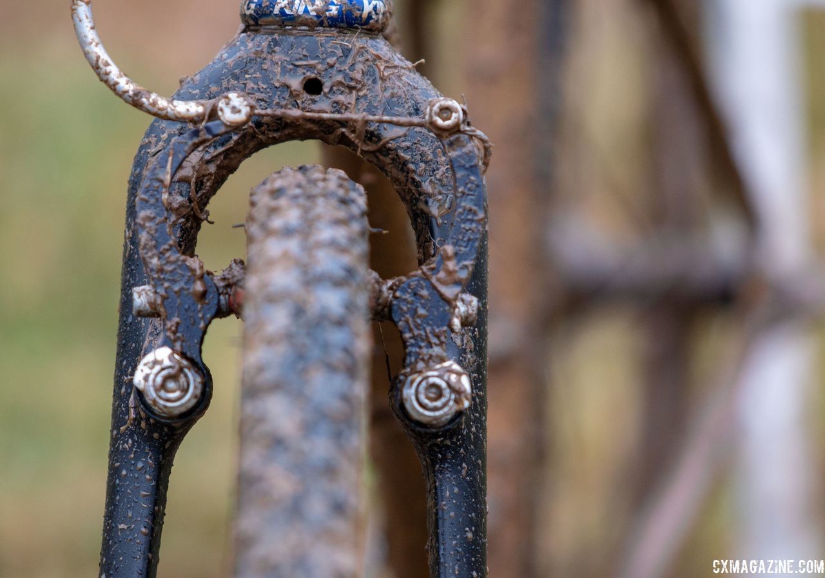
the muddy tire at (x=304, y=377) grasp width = 33 millimeters
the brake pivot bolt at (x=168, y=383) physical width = 20 millimeters
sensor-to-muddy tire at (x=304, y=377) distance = 403 millimeters
